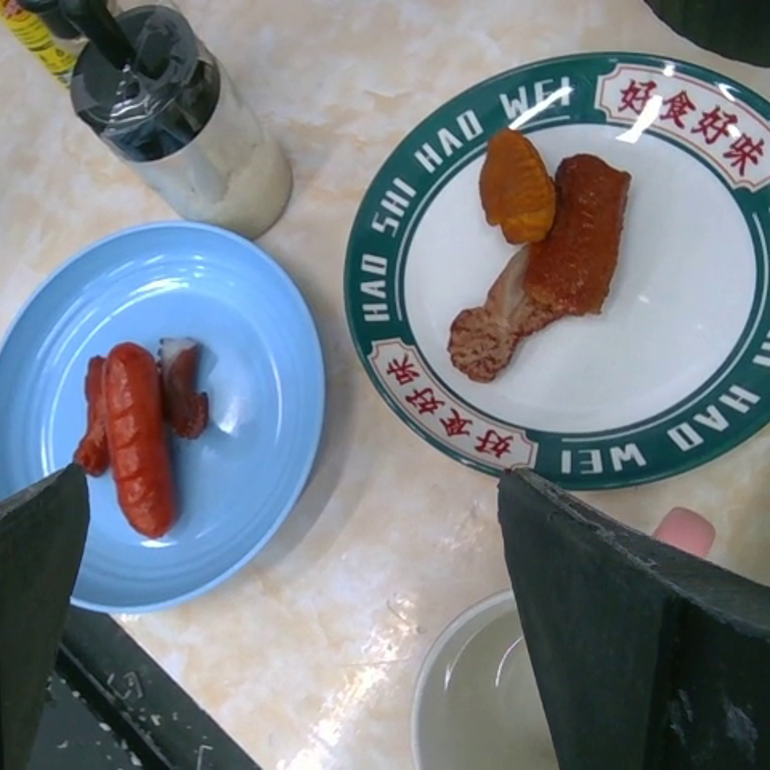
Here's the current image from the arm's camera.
1. To bring the green-rimmed plate at (637, 389) to the middle of the view, should the image content be dragged right or left?
Left.
2. After a vertical flip of this frame, where would the blue plate at (170, 279) appear: right or left?
Left.
